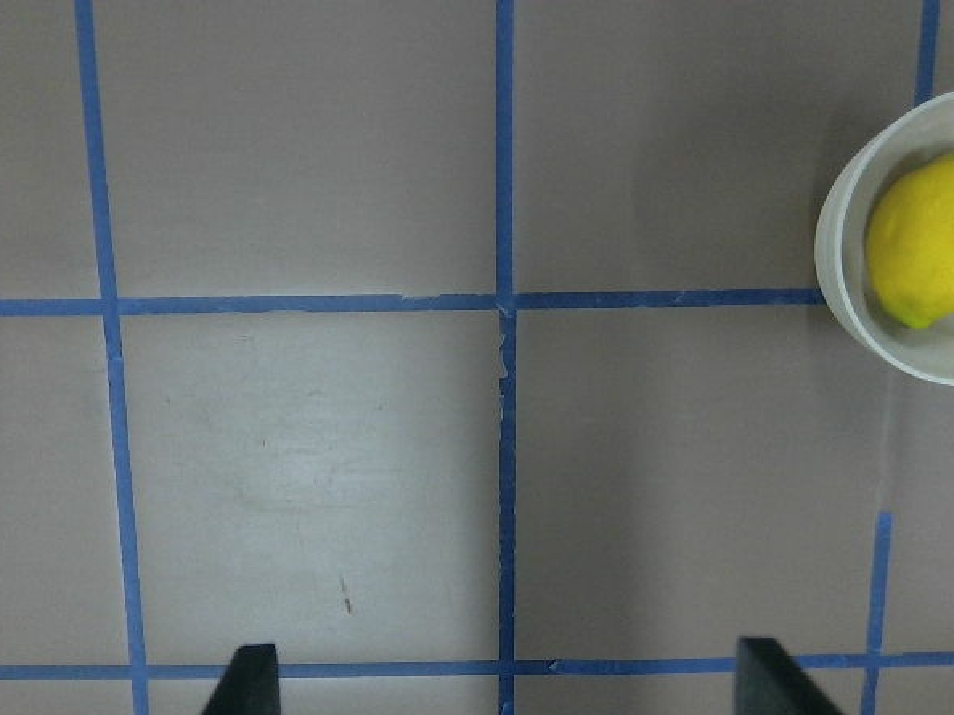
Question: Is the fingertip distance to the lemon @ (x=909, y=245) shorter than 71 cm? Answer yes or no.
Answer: yes

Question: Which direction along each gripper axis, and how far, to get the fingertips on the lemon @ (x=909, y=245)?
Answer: right: 23.6 cm, then up: 10.7 cm, then forward: 25.5 cm

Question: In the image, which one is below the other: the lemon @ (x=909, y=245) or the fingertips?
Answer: the fingertips

